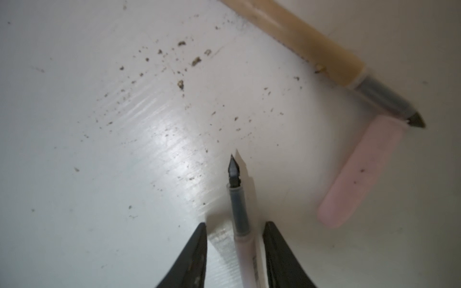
> If the right side of the image is trimmed away right up to the gripper, is the pale pink cap at pixel <359, 172> removed?
Yes
> If the camera were pointing due south, would the pale pink cap at pixel <359, 172> be east or west of the pale pink pen at pixel <245, 251>?
West
